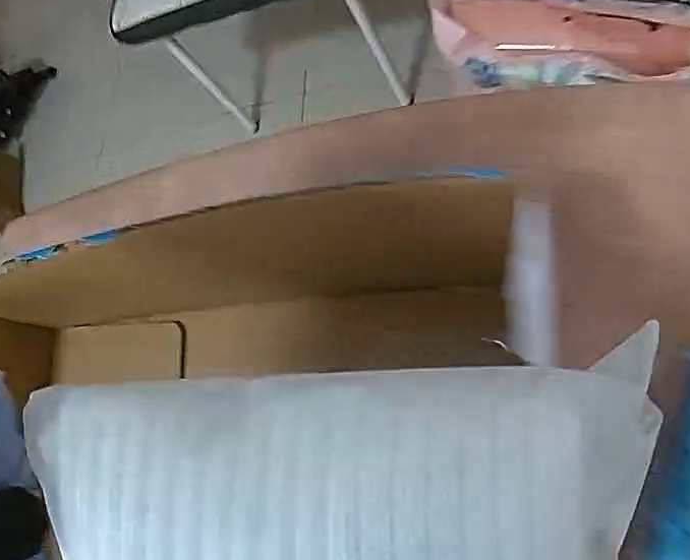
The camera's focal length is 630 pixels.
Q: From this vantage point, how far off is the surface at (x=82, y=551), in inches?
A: That's 3 inches.
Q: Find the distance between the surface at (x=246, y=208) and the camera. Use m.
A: Roughly 0.24 metres from the viewpoint.
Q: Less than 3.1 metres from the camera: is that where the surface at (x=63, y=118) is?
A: yes
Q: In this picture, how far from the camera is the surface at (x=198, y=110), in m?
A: That's 1.45 metres.
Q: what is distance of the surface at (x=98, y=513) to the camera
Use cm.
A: The camera is 9 centimetres from the surface at (x=98, y=513).
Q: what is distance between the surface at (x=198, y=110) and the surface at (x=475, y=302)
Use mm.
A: Around 1300 millimetres, point to point.
